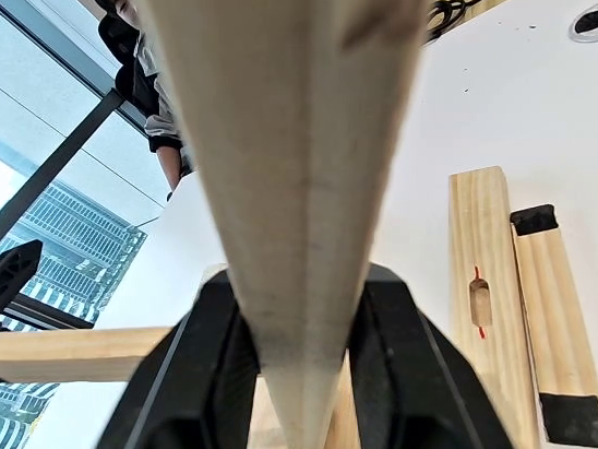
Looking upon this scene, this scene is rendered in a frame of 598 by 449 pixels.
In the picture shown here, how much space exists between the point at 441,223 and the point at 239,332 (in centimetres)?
23.1

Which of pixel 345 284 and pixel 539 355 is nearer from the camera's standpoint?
pixel 345 284

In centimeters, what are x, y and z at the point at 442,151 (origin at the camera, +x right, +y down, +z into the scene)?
(13.2, -6.7, 30.7)

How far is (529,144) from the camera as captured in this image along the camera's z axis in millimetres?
252

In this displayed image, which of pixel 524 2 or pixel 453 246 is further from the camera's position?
pixel 524 2

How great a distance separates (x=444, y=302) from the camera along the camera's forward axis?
0.218 m

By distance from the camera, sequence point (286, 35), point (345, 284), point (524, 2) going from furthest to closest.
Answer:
point (524, 2), point (345, 284), point (286, 35)

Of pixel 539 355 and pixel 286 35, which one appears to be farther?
pixel 539 355

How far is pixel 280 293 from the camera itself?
0.200 ft

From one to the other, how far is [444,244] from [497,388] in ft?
0.367

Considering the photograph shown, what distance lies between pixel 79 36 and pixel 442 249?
6.034 feet

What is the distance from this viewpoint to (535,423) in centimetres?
14.3

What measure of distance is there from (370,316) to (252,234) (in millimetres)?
29

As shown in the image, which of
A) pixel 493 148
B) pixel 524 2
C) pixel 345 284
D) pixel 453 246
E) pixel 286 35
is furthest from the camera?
pixel 524 2

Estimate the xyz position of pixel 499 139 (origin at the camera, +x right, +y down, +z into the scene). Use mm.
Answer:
(164, -69, 274)

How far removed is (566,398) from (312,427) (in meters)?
0.117

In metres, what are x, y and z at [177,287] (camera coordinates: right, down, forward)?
(-0.176, 0.092, 0.477)

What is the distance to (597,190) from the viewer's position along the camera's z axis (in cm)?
20.1

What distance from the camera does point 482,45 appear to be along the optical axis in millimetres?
368

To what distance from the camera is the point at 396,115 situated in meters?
0.043

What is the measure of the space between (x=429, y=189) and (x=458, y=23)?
29.3 centimetres

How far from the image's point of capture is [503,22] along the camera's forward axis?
36.9 cm

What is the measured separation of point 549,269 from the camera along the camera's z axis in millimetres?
180
